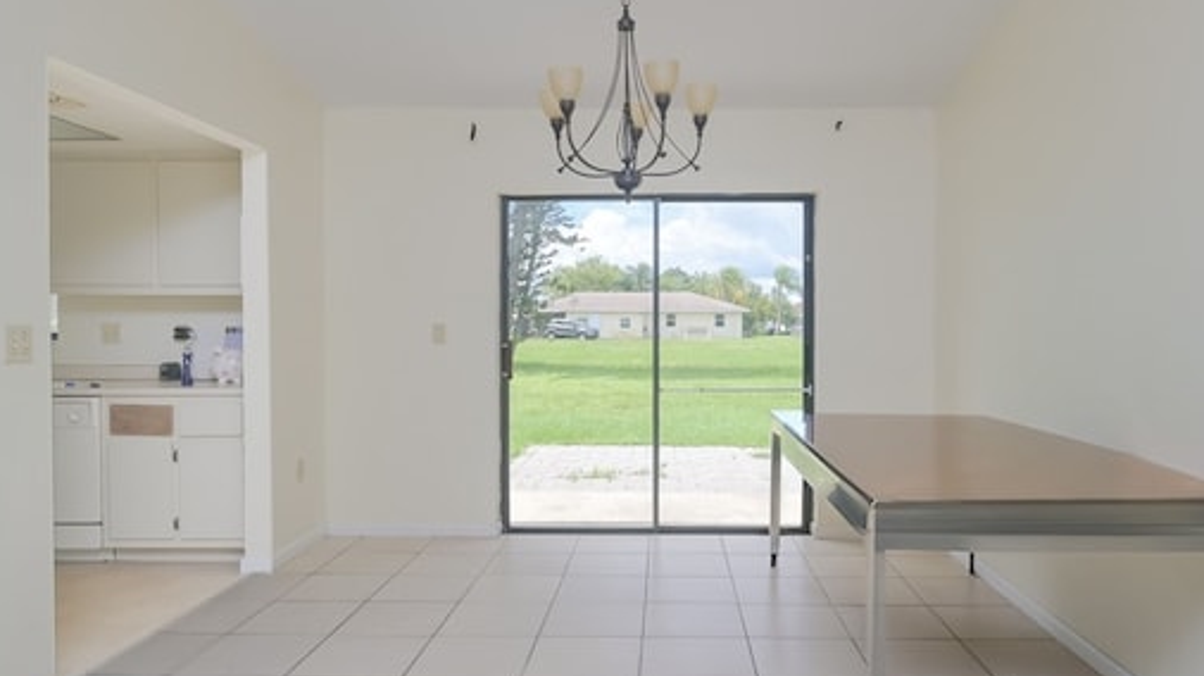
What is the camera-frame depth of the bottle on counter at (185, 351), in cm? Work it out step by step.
Opposite edges: (183, 324), (182, 386)
Real size across the line of sight ≈ 34.7 cm
Size in the image = √((183 − 182)² + (386 − 324)²) = 62 px
Focal length ≈ 710 px
Distance = focal length × real size / size in the image = 710 × 34.7 / 62 = 397.4 cm
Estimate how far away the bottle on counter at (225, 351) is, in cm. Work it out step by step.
Opposite edges: (229, 324), (227, 386)
Real size across the line of sight ≈ 33.3 cm
Size in the image = √((229 − 227)² + (386 − 324)²) = 62 px
Distance = focal length × real size / size in the image = 710 × 33.3 / 62 = 381.3 cm
